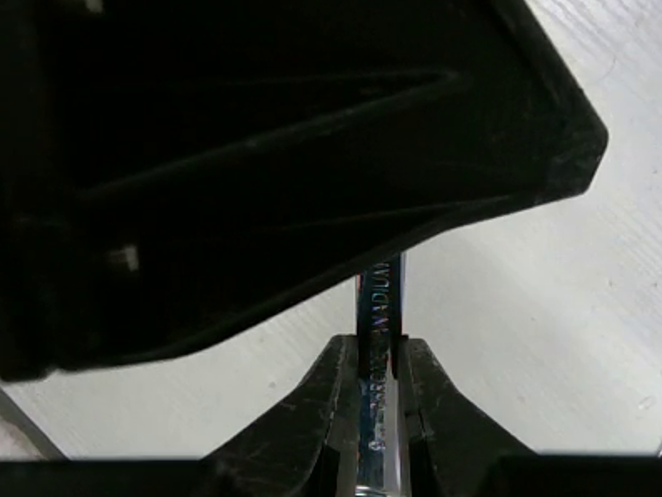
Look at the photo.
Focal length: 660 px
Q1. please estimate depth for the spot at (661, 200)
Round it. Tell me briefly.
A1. Somewhere near 23 centimeters.

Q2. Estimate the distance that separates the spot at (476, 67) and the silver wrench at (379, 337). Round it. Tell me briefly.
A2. Estimated: 7 centimeters.

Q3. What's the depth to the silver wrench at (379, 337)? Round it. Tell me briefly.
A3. Estimated at 14 centimeters.

